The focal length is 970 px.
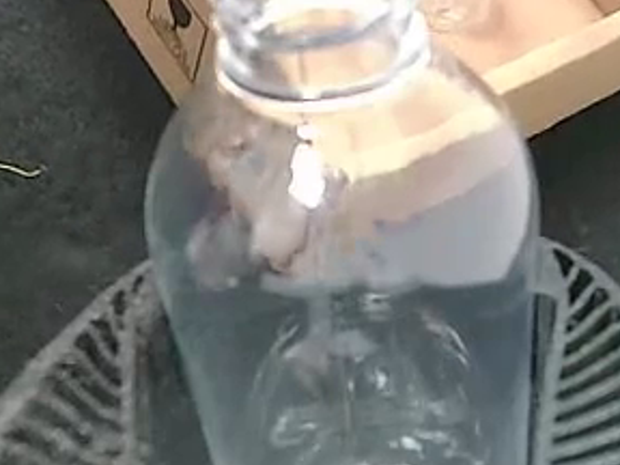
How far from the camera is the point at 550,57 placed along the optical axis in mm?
225

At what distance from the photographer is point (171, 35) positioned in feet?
0.775

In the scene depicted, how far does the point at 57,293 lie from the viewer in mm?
225

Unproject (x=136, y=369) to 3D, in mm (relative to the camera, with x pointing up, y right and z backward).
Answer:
(-15, -19, -112)

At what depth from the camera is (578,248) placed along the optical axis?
0.879ft

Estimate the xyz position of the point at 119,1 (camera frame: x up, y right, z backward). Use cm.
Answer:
(6.1, -5.0, -25.5)

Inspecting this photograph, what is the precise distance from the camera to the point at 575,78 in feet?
0.807

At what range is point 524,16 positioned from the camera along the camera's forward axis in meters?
0.300

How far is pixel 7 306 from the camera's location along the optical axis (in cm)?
22.2

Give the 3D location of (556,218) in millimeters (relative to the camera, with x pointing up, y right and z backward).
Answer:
(4, 69, -271)

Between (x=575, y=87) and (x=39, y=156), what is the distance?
138mm

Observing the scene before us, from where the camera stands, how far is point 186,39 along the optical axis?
0.754ft

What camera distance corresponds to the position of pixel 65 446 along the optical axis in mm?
100
